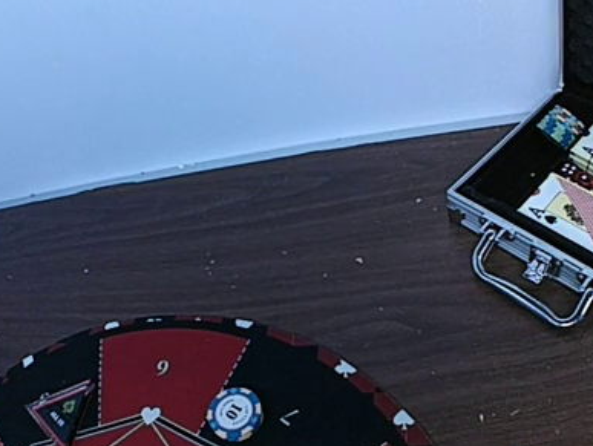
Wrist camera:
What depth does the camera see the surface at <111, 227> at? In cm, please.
The camera is separated from the surface at <111, 227> by 55.2 cm.

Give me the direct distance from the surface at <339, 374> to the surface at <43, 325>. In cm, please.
The surface at <339, 374> and the surface at <43, 325> sit about 30.0 cm from each other.

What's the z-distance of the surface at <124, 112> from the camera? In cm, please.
In camera coordinates, the surface at <124, 112> has a depth of 57.1 cm.

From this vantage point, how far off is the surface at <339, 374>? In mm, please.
The depth of the surface at <339, 374> is 366 mm.

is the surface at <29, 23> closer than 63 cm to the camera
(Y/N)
Y

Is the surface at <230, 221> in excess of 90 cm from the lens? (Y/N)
N

